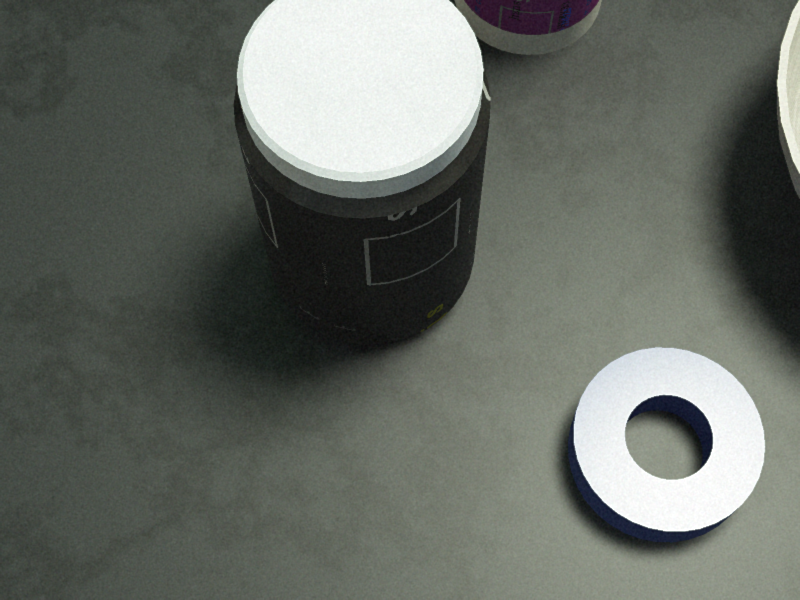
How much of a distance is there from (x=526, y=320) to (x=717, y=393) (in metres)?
0.078

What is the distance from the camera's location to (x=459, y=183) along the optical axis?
413mm

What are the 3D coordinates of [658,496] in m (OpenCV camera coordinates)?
(0.092, 0.070, 0.471)

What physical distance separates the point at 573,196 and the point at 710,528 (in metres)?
0.144

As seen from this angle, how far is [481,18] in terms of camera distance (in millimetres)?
551

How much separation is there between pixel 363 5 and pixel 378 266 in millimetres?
85

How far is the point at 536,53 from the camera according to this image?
1.841 feet

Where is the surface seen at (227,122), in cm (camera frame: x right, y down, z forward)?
(-7.1, -7.4, 55.1)

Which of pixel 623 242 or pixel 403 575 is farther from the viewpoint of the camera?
pixel 623 242

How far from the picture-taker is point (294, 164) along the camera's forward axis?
39.0cm

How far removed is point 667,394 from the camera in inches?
19.10

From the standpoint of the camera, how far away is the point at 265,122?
394 mm

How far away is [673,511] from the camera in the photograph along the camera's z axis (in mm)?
469

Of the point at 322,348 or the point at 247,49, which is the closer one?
the point at 247,49

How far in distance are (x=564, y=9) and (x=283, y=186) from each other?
183 mm

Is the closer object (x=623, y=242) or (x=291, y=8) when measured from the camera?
(x=291, y=8)

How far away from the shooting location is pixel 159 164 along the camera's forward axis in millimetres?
544
